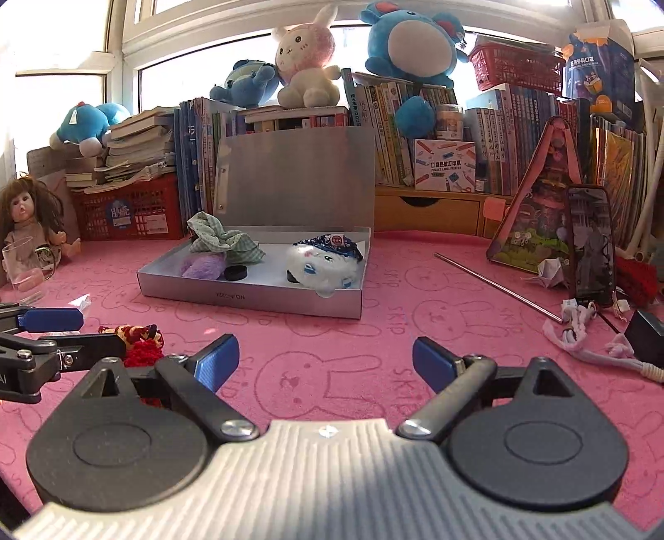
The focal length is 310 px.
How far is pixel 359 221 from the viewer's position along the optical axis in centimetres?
53.6

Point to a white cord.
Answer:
(581, 332)

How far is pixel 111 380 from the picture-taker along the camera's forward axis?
7.0 centimetres

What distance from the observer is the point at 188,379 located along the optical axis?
74mm

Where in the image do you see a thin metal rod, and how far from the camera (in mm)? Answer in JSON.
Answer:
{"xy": [498, 287], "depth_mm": 371}

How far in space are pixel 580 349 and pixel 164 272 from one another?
0.54 metres

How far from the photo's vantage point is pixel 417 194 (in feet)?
1.80

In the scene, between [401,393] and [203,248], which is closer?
[401,393]

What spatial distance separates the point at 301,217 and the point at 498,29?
687 millimetres

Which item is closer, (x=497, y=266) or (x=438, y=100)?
(x=497, y=266)

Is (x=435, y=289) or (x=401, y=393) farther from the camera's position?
(x=435, y=289)

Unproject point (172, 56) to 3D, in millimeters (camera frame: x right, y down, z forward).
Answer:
(-472, -629, 690)

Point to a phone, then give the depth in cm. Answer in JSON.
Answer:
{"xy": [591, 245], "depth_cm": 29.7}

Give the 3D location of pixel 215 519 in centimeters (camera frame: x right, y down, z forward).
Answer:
(-1.7, 3.8, 3.2)

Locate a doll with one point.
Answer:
(29, 224)

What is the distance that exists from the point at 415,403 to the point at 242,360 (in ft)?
0.50

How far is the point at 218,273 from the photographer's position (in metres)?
0.40

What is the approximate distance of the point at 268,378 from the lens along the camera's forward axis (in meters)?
0.24

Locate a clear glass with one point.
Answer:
[23, 266]

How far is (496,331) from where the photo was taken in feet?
0.95

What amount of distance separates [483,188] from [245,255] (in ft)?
1.45

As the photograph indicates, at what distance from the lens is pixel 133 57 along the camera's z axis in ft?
2.25
